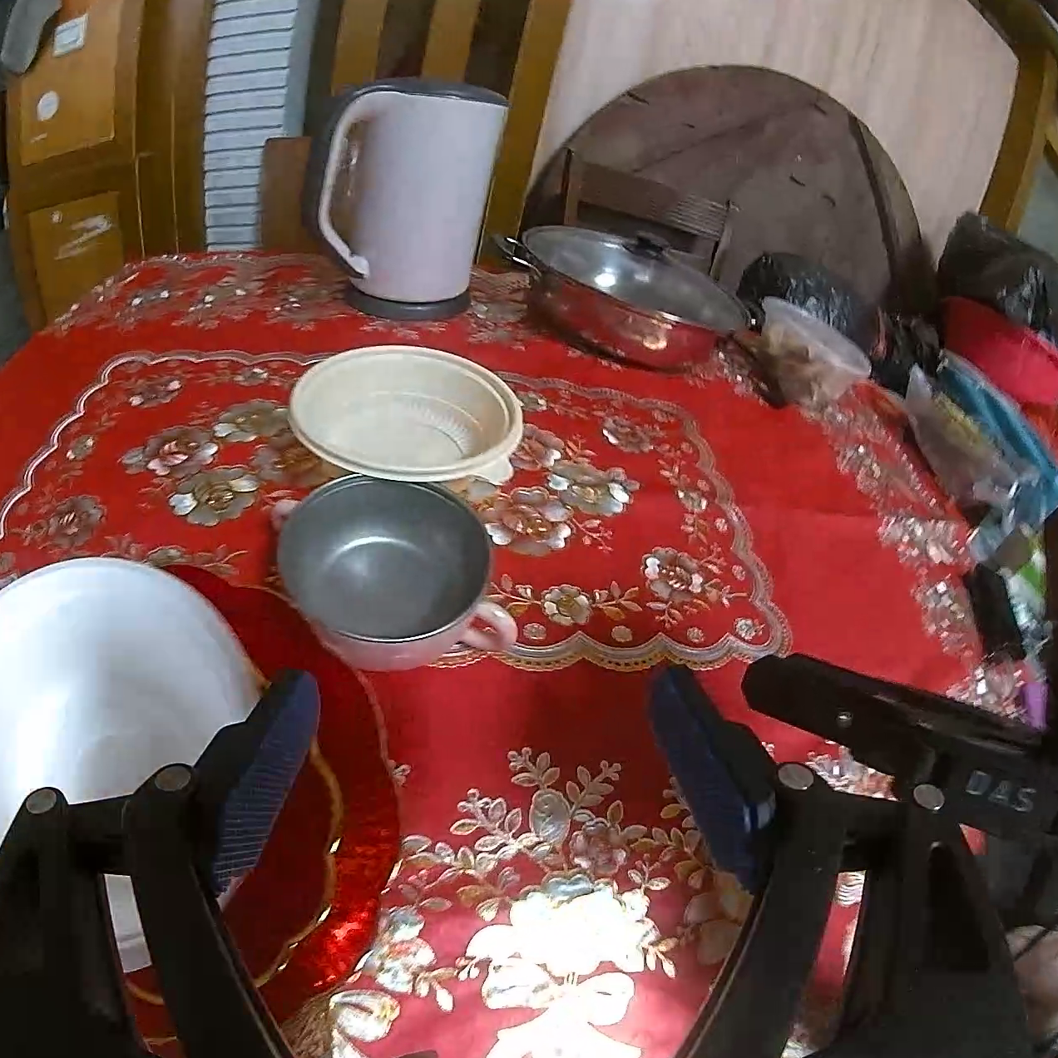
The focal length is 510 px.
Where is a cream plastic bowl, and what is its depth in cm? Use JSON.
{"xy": [406, 415], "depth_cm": 37.1}
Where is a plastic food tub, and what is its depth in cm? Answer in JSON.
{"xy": [813, 348], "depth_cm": 49.3}
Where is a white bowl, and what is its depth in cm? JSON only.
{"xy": [77, 723], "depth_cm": 16.3}
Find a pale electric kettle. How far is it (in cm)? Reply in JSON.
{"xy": [410, 199], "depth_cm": 39.7}
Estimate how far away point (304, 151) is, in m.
0.770
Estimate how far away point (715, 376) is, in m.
0.542
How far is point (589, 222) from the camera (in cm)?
88.2
